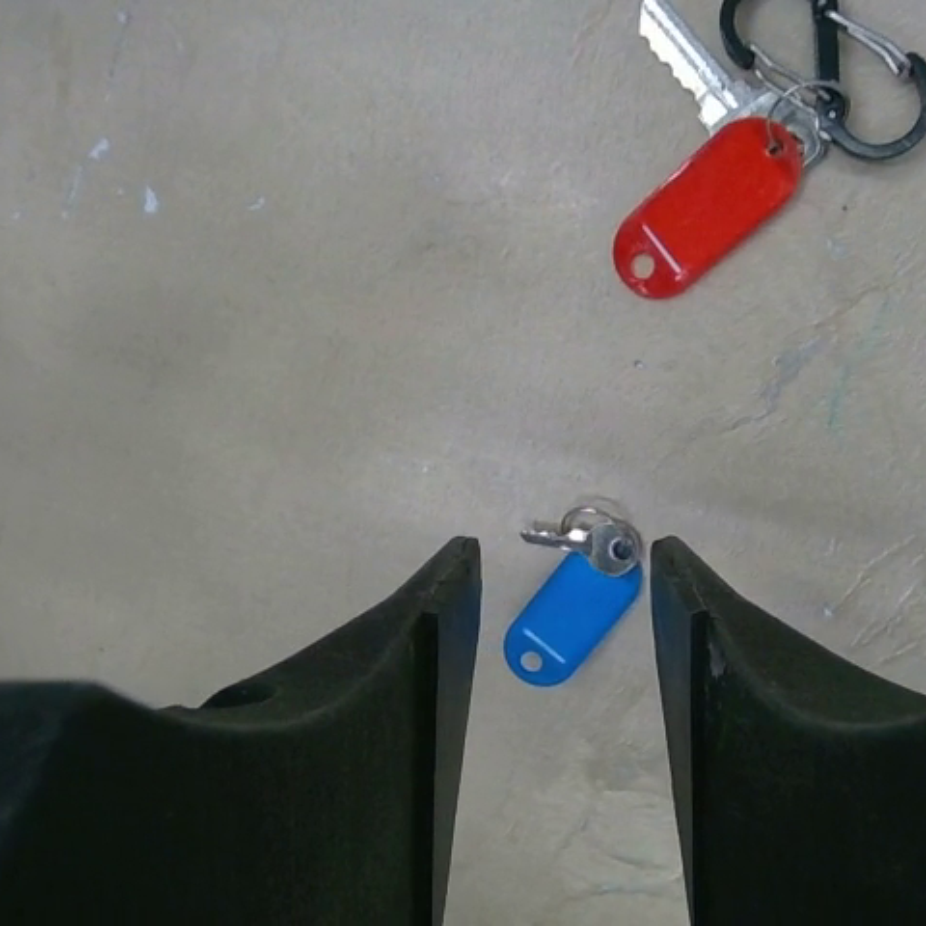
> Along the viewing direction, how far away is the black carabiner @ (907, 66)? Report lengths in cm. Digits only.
15.5
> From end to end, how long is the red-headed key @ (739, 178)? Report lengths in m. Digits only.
0.049
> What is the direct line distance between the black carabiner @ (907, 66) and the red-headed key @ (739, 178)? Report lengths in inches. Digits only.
1.5
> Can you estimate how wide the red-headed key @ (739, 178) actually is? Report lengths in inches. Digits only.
0.8
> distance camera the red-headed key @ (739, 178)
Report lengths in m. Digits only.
0.169
